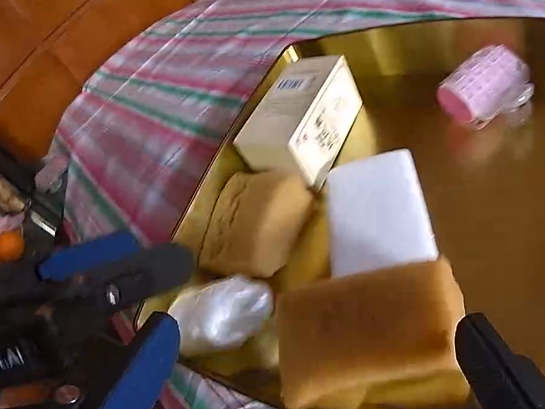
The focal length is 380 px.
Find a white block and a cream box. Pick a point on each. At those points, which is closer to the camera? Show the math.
White block: pixel (375, 210), depth ≈ 21.6 cm
Cream box: pixel (300, 123), depth ≈ 24.0 cm
Comparison: 21.6 < 24.0
Closer: white block
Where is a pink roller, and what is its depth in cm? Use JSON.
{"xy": [483, 84], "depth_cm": 23.0}
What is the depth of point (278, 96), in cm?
27.0
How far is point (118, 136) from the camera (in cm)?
48.3
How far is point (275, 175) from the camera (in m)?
0.24
